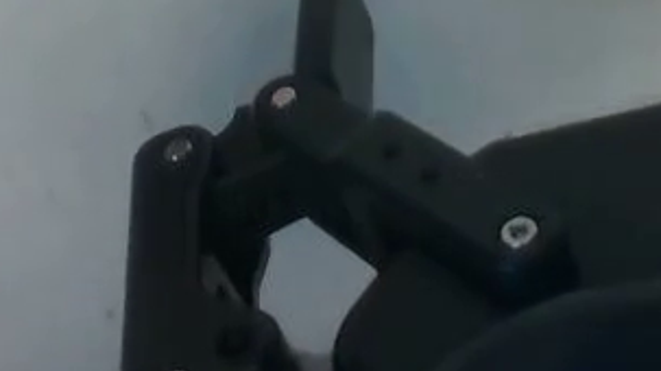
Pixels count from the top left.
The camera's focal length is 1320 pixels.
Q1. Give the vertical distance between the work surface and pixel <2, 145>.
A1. Approximately 0 millimeters

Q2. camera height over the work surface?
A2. Approximately 261 millimeters

